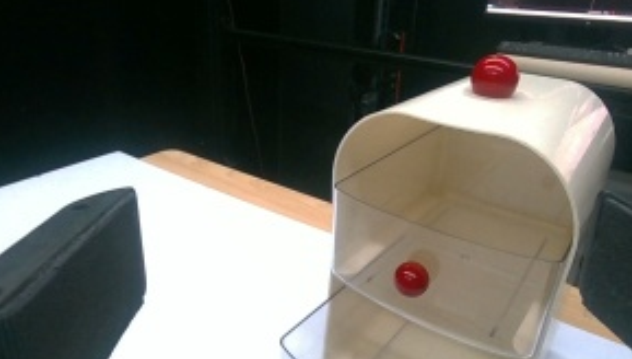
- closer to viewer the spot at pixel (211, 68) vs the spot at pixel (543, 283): The spot at pixel (543, 283).
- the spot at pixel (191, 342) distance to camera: 0.37 metres.
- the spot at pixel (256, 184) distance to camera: 0.70 metres.
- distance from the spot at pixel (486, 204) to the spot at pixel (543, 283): 0.17 metres.
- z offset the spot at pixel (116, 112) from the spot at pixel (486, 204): 1.10 metres.
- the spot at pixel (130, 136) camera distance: 1.55 metres.
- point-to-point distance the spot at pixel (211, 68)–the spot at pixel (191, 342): 1.41 metres.
